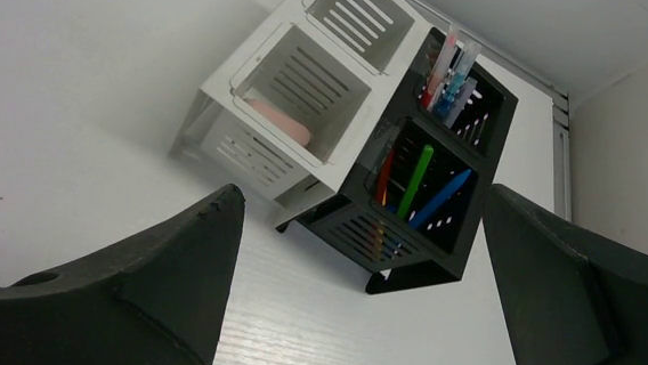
Prompt: Which thirds line could the black container at (429, 254) reach without crossing the centre of the frame: right or left?
Response: right

Prompt: To move the black container at (429, 254) away from the middle of the image, do I slide it right or left?
Response: right

